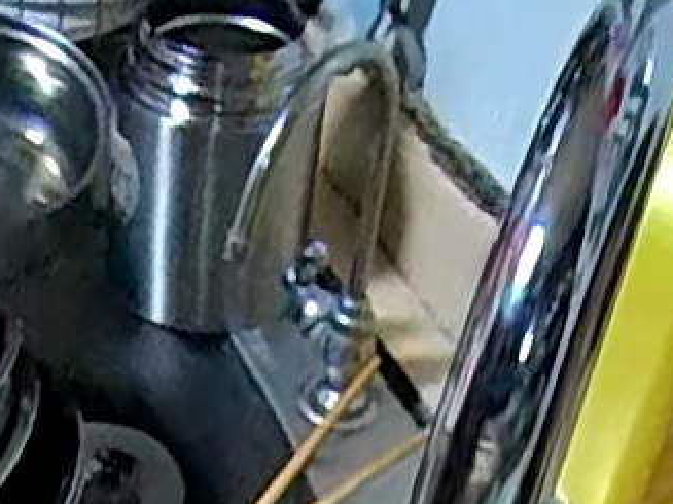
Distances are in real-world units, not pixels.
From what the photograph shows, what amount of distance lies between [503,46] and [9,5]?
1.040 ft

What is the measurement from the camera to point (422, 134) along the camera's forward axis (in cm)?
73.6

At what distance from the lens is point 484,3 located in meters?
0.84

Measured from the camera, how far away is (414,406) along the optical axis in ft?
2.31

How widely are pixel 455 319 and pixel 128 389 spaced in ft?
0.67

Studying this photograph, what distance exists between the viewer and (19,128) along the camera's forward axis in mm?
801

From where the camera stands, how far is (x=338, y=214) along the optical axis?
2.694 feet

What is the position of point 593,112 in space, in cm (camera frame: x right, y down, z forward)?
(6.1, -3.3, 31.9)

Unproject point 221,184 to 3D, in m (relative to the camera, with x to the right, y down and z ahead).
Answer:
(-0.060, -0.036, 0.691)

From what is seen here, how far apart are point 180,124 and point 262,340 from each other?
127 millimetres

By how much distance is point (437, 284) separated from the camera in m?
0.73

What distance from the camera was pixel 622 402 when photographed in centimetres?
60.3

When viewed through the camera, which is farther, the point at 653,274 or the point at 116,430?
the point at 116,430

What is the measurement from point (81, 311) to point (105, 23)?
0.18m

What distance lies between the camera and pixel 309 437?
677mm

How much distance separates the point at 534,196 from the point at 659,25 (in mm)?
52

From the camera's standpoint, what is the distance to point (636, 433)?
1.968ft

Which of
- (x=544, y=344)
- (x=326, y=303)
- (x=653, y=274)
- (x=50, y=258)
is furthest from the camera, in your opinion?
(x=50, y=258)

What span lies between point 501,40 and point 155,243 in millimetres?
285

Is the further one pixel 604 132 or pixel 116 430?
pixel 116 430

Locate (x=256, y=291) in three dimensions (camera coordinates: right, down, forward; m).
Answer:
(-0.043, 0.021, 0.708)

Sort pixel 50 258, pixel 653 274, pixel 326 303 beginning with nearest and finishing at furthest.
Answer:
pixel 653 274 < pixel 326 303 < pixel 50 258

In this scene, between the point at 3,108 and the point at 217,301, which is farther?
the point at 3,108
